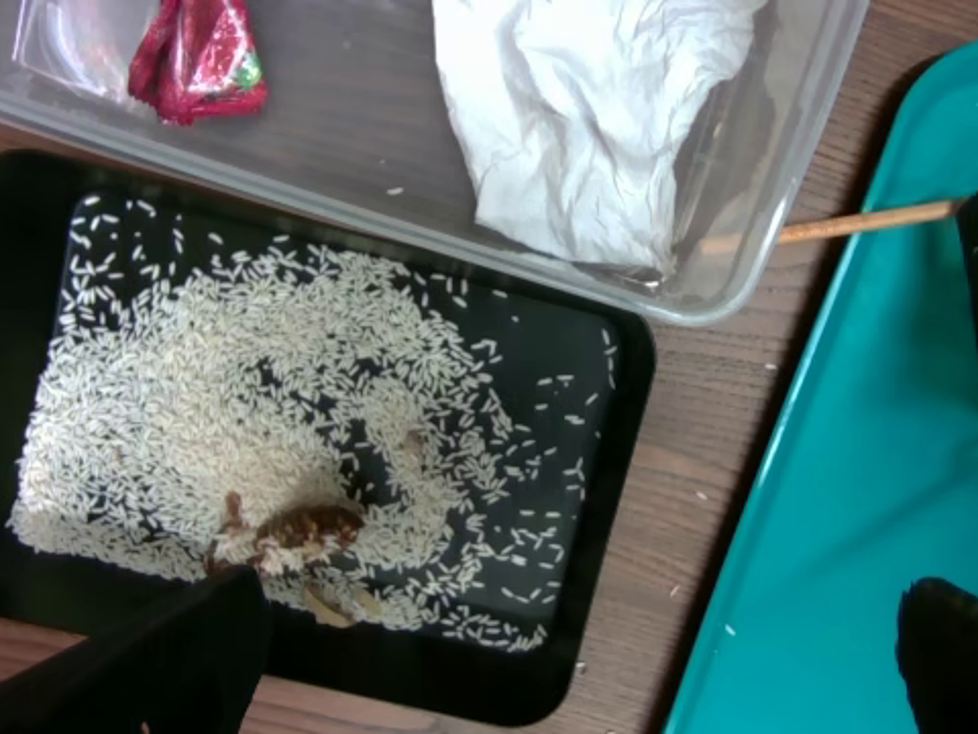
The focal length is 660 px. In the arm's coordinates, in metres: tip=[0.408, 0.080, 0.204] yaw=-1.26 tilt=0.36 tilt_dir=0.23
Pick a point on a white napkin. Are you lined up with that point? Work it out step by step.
White napkin: pixel (577, 78)
Going straight down, the gripper lands at: (571, 400)
Offset right in the picture ≈ 0.002 m
Offset up in the picture ≈ 0.131 m
Picture right, in the arm's axes = (cos(yaw), sin(yaw)) = (cos(-1.26), sin(-1.26)) = (0.306, -0.952)
Picture up, in the arm's axes = (-sin(yaw), cos(yaw)) = (0.952, 0.306)
Move = offset right × picture right + offset up × picture up = 0.002 × (0.306, -0.952) + 0.131 × (0.952, 0.306) = (0.125, 0.038) m
Goal = tip + move = (0.408, 0.080) + (0.125, 0.038) = (0.533, 0.118) m
Distance to move = √(0.125² + 0.038²) = 0.131 m
Lined up (within 0.02 m)? 0.131 ≥ 0.02, so no
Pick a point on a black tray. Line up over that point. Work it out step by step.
Black tray: pixel (414, 669)
Going straight down, the gripper lands at: (571, 400)
Offset right in the picture ≈ -0.074 m
Offset up in the picture ≈ -0.131 m
Picture right, in the arm's axes = (cos(yaw), sin(yaw)) = (cos(-1.26), sin(-1.26)) = (0.306, -0.952)
Picture up, in the arm's axes = (-sin(yaw), cos(yaw)) = (0.952, 0.306)
Move = offset right × picture right + offset up × picture up = -0.074 × (0.306, -0.952) + (-0.131) × (0.952, 0.306) = (-0.147, 0.030) m
Goal = tip + move = (0.408, 0.080) + (-0.147, 0.030) = (0.261, 0.110) m
Distance to move = √((-0.147)² + 0.030²) = 0.150 m
Lined up already (within 0.02 m)? 0.150 ≥ 0.02, so no
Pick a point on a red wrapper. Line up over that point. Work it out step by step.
Red wrapper: pixel (198, 72)
Going straight down, the gripper lands at: (571, 400)
Offset right in the picture ≈ -0.149 m
Offset up in the picture ≈ 0.134 m
Picture right, in the arm's axes = (cos(yaw), sin(yaw)) = (cos(-1.26), sin(-1.26)) = (0.306, -0.952)
Picture up, in the arm's axes = (-sin(yaw), cos(yaw)) = (0.952, 0.306)
Move = offset right × picture right + offset up × picture up = -0.149 × (0.306, -0.952) + 0.134 × (0.952, 0.306) = (0.082, 0.183) m
Goal = tip + move = (0.408, 0.080) + (0.082, 0.183) = (0.490, 0.263) m
Distance to move = √(0.082² + 0.183²) = 0.201 m
Lined up already (within 0.02 m)? 0.201 ≥ 0.02, so no
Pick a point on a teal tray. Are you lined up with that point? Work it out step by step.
Teal tray: pixel (881, 510)
Going straight down, the gripper lands at: (571, 400)
Offset right in the picture ≈ 0.147 m
Offset up in the picture ≈ -0.052 m
Picture right, in the arm's axes = (cos(yaw), sin(yaw)) = (cos(-1.26), sin(-1.26)) = (0.306, -0.952)
Picture up, in the arm's axes = (-sin(yaw), cos(yaw)) = (0.952, 0.306)
Move = offset right × picture right + offset up × picture up = 0.147 × (0.306, -0.952) + (-0.052) × (0.952, 0.306) = (-0.005, -0.156) m
Goal = tip + move = (0.408, 0.080) + (-0.005, -0.156) = (0.403, -0.076) m
Distance to move = √((-0.005)² + (-0.156)²) = 0.156 m
Lined up (within 0.02 m)? 0.156 ≥ 0.02, so no
